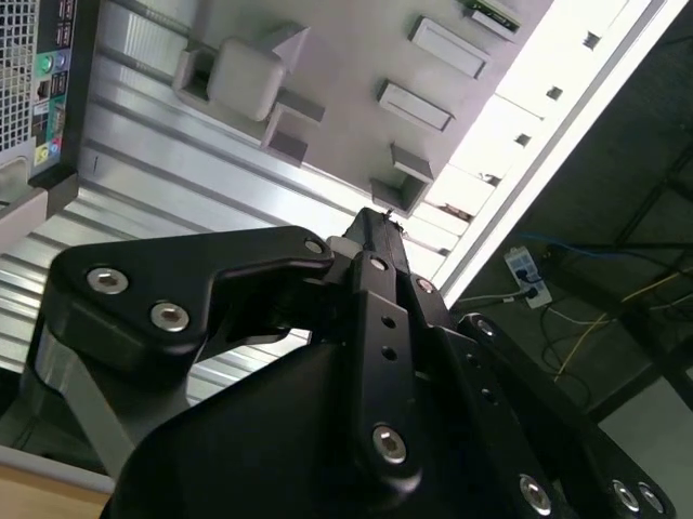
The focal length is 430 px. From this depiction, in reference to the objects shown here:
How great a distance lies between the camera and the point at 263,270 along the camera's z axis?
97 millimetres

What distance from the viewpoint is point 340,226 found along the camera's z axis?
0.395 meters

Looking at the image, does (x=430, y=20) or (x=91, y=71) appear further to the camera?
(x=91, y=71)

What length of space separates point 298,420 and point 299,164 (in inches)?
10.50

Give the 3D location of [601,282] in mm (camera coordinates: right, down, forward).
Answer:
(813, 81, 1346)

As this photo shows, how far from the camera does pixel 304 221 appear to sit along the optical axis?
15.46 inches

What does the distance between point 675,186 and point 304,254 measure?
1.431 meters

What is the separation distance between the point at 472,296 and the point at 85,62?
1299mm

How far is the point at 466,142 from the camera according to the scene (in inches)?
13.67

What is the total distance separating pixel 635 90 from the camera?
106.3 centimetres

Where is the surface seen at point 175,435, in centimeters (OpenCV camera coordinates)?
(-2.3, 2.4, 5.7)

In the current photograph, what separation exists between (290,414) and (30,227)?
343 millimetres

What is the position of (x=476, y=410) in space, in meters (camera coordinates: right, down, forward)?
(0.024, 0.028, 0.079)

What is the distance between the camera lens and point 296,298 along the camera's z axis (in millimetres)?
109

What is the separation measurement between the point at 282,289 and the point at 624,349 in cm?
175.2

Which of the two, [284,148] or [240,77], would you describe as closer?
[240,77]

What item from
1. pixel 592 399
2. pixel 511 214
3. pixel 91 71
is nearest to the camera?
pixel 91 71

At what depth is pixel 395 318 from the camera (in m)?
0.097

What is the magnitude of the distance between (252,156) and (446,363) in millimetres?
307

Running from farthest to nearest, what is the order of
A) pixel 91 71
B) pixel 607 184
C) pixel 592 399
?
1. pixel 592 399
2. pixel 607 184
3. pixel 91 71

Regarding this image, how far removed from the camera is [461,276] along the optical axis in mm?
415

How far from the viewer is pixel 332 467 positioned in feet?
0.211
